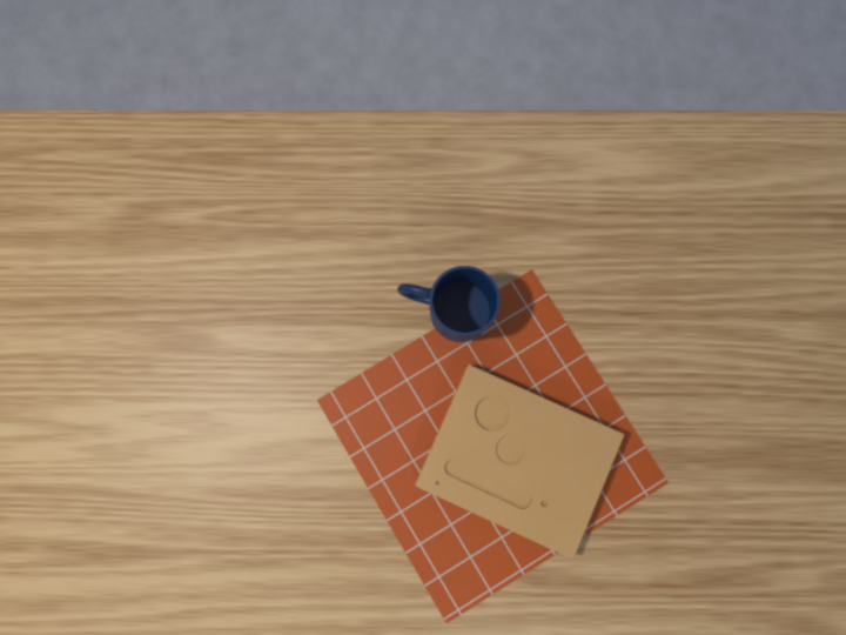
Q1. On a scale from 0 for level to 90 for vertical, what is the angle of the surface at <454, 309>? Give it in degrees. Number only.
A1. 0

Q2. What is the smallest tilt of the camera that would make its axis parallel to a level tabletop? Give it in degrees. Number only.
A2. 83

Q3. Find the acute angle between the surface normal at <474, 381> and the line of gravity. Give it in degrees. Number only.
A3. 0

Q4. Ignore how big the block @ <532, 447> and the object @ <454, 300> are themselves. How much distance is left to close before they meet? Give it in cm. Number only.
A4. 2.6

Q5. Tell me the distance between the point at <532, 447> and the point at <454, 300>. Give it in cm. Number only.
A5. 18.2

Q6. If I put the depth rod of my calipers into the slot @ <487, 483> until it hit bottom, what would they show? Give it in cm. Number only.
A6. 0.4

